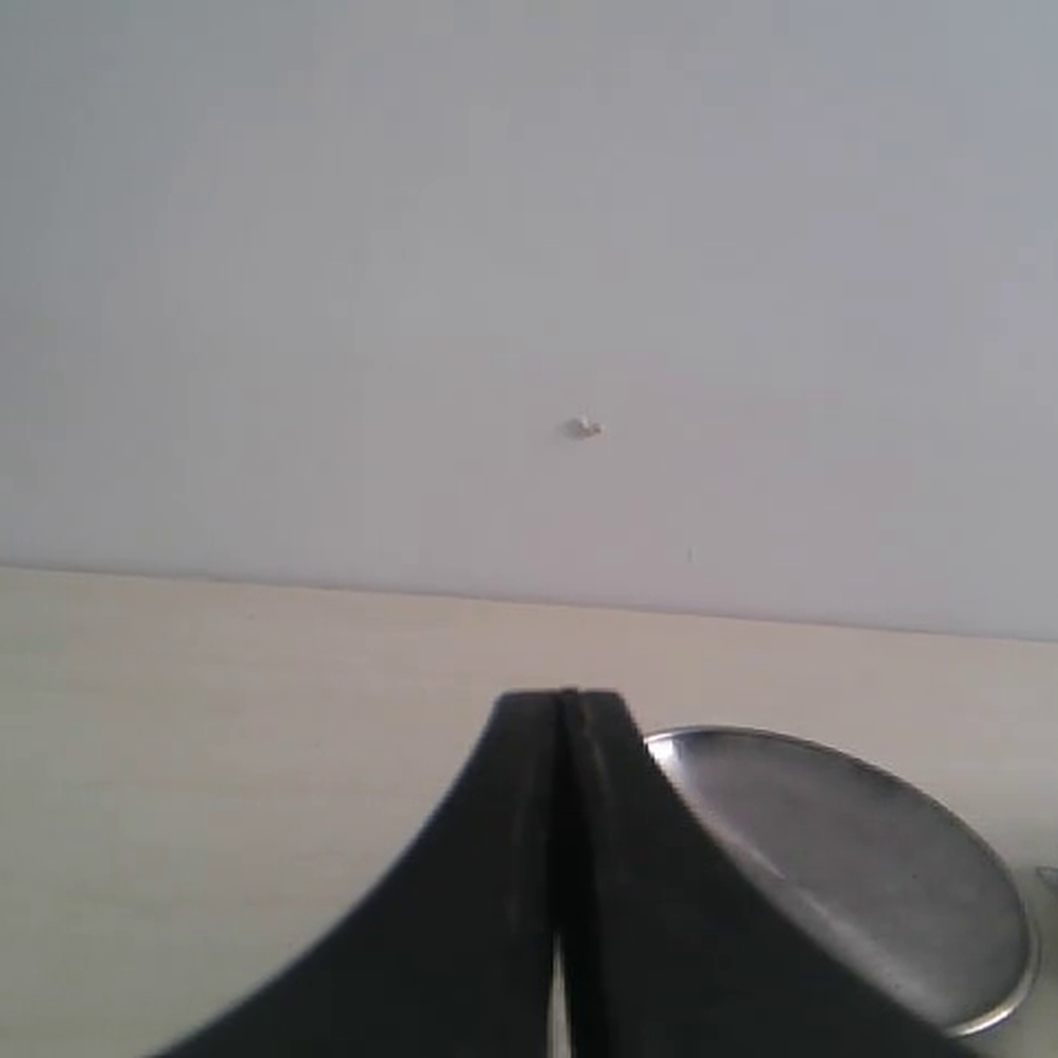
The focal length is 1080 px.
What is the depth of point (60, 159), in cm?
58.5
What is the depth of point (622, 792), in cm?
9.2
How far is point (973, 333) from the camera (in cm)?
69.7
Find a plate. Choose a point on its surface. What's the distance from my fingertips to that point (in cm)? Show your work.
Where the fingertips would meet: pixel (570, 768), depth ~ 12.0 cm
Plate: pixel (858, 849), depth ~ 51.8 cm
Forward = object depth - fingertip depth = 51.8 - 12.0 = 39.8 cm
Right of the fingertips ~ 14.2 cm
Down from the fingertips ~ 14.4 cm
Straight-line distance = sqrt(forward**2 + right**2 + down**2) = sqrt(39.8**2 + 14.2**2 + 14.4**2) = 44.6 cm
